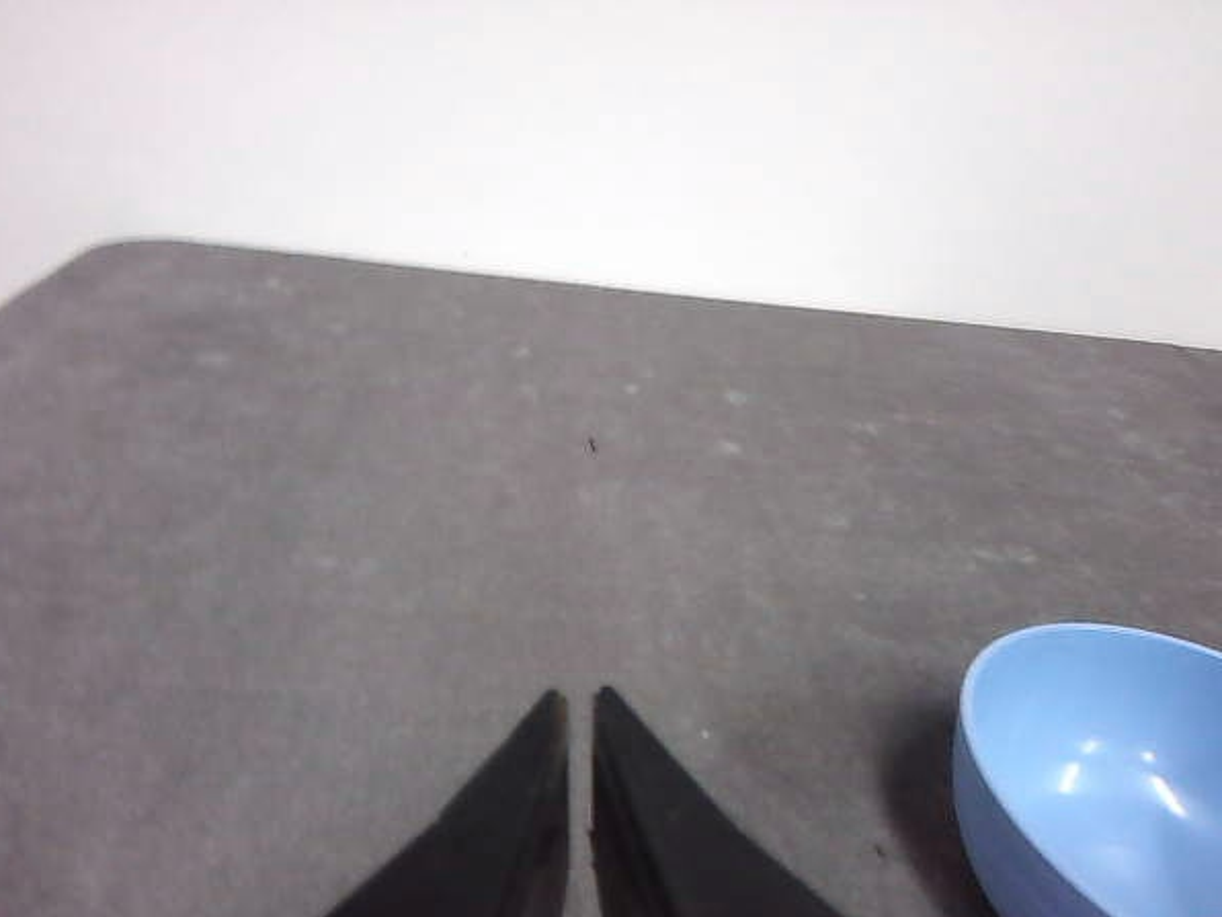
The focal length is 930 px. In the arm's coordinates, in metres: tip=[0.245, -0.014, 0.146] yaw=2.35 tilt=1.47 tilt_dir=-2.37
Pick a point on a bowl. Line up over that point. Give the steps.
Bowl: at (1100, 792)
Spot straight below the gripper: below the image
Offset right in the image ≈ 0.177 m
Offset up in the image ≈ 0.126 m
Image right, in the arm's axes = (cos(yaw), sin(yaw)) = (cos(2.35), sin(2.35)) = (-0.703, 0.711)
Image up, in the arm's axes = (-sin(yaw), cos(yaw)) = (-0.711, -0.703)
Move = offset right × image right + offset up × image up = 0.177 × (-0.703, 0.711) + 0.126 × (-0.711, -0.703) = (-0.214, 0.037) m
Target = tip + move = (0.245, -0.014) + (-0.214, 0.037) = (0.031, 0.023) m
Distance to move = √((-0.214)² + 0.037²) = 0.217 m
Lined up already (within 0.02 m)? 0.217 ≥ 0.02, so no
